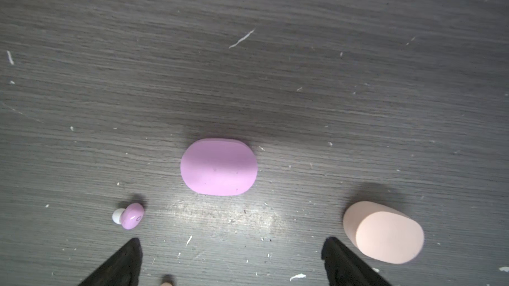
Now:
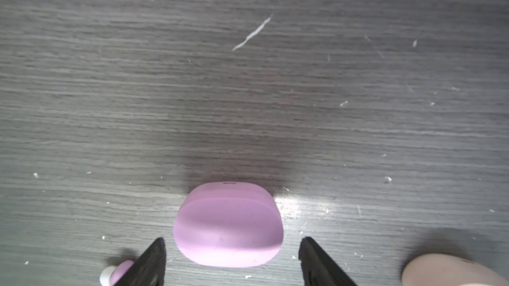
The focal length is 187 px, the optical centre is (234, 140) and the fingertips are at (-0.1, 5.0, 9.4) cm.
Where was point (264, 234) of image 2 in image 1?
[244, 167]
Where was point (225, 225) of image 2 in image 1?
[218, 160]
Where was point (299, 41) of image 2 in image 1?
[271, 46]
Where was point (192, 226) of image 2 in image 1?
[194, 161]
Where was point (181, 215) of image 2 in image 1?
[186, 154]
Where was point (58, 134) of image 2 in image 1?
[96, 97]
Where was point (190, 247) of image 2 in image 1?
[191, 176]
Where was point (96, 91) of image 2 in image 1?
[131, 68]
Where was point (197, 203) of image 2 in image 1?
[199, 144]
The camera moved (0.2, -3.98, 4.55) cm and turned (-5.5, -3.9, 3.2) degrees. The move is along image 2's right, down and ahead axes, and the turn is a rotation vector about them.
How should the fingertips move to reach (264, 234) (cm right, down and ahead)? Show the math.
Match in image 1: (244, 167)
Lens distortion: small
With the camera's turn undone = (244, 167) rotated by (5.5, 3.9, -3.2) degrees = (258, 148)
Parallax in y = 148 - 234 = -86 px
Pixels from centre = 148 - 140 = 8 px
Depth = (focal length * move down - pixels from centre * move ahead) / parallax = (187 * (-3.98) - 8 * 4.55) / (-86) = (-744.26 - 36.4) / (-86) = -780.66 / (-86) = 9.1 cm
Right of the camera ~ 1.4 cm
Down from the camera ~ 4.3 cm
From the fingertips = (right, down, depth) - fingertips = (1.4, 4.3, 9.1) - (-0.1, 5.0, 9.4) = (1.5, -0.7, -0.3) cm
Would the fingertips close on that exact spot? yes
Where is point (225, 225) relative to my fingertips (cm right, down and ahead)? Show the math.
Match in image 1: (218, 160)
Lens distortion: small
With the camera's turn undone = (218, 160) rotated by (5.5, 3.9, -3.2) degrees = (231, 142)
Parallax in y = 142 - 225 = -83 px
Pixels from centre = 142 - 140 = 2 px
Depth = (focal length * move down - pixels from centre * move ahead) / parallax = (187 * (-3.98) - 2 * 4.55) / (-83) = (-744.26 - 9.1) / (-83) = -753.36 / (-83) = 9.1 cm
Right of the camera ~ -0.4 cm
Down from the camera ~ 3.9 cm
From the fingertips = (right, down, depth) - fingertips = (-0.4, 3.9, 9.1) - (-0.1, 5.0, 9.4) = (-0.3, -1.1, -0.3) cm
Would the fingertips close on that exact spot? maybe
